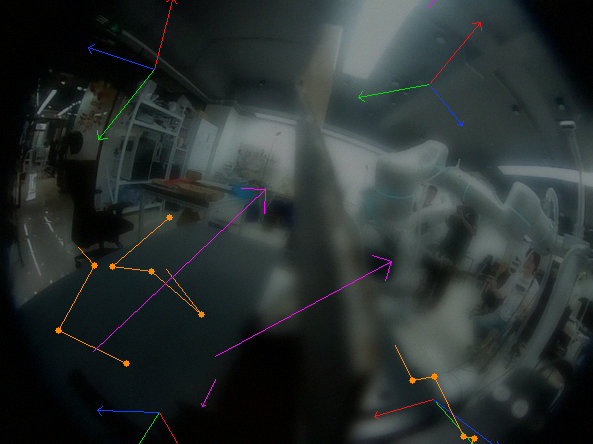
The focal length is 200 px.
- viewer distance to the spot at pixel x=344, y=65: 5.0 feet
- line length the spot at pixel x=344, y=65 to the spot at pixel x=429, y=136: 10.9 feet
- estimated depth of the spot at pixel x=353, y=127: 13.3 feet
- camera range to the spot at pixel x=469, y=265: 12.5 feet
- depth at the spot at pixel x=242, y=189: 6.3 feet
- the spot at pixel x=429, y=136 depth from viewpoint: 11.8 feet
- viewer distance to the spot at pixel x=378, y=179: 1.4 feet
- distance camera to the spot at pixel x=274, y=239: 11.2 feet
